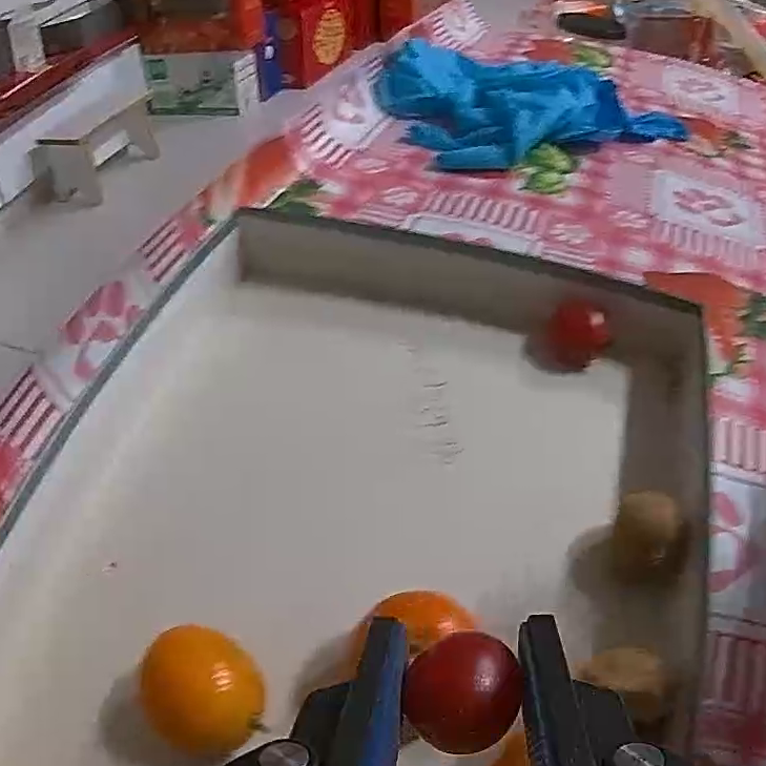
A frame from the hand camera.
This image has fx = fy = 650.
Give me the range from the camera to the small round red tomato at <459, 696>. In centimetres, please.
10.7 cm from the camera.
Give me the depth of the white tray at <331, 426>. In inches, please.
Looks like 9.3 in.
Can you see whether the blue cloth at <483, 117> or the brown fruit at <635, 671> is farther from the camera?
The blue cloth is the more distant one.
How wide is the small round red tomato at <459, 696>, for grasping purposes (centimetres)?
It's about 2.2 cm across.
